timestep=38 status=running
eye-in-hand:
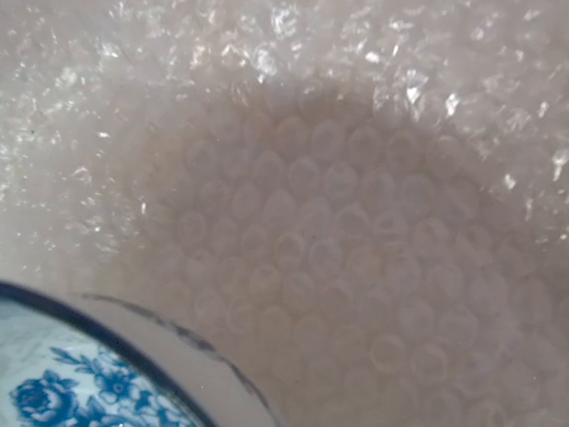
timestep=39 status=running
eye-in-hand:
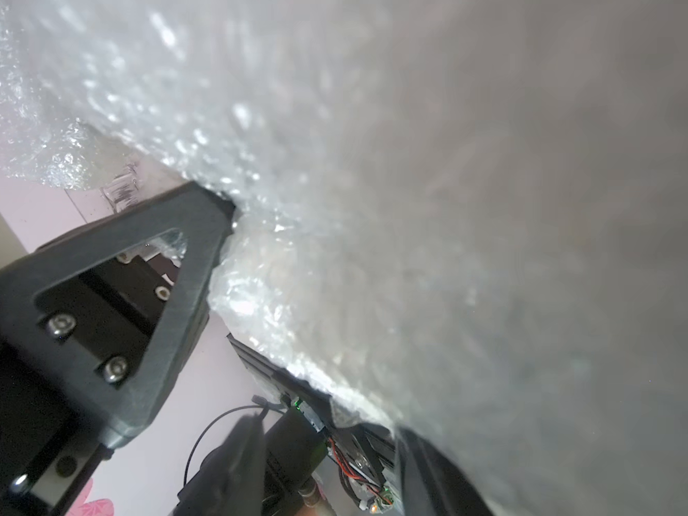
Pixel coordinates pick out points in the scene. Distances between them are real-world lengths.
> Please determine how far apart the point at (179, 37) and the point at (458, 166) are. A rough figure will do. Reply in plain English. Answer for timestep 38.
Taking depth into account, the point at (179, 37) and the point at (458, 166) are 0.09 m apart.
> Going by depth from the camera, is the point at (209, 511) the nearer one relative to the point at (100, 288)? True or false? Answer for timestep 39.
true
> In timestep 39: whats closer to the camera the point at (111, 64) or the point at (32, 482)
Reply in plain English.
Between the point at (111, 64) and the point at (32, 482), the one closer to the camera is the point at (111, 64).
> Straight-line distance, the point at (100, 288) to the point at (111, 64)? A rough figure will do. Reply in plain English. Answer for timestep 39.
Between the point at (100, 288) and the point at (111, 64), the distance is 0.09 m.
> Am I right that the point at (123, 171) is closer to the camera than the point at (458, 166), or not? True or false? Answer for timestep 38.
false
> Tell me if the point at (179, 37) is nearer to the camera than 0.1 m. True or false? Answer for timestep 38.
false
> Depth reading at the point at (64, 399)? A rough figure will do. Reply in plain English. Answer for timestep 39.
The point at (64, 399) appears at a camera distance of 0.11 m.
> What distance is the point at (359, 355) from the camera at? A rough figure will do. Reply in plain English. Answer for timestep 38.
The point at (359, 355) is at a depth of 0.13 m.
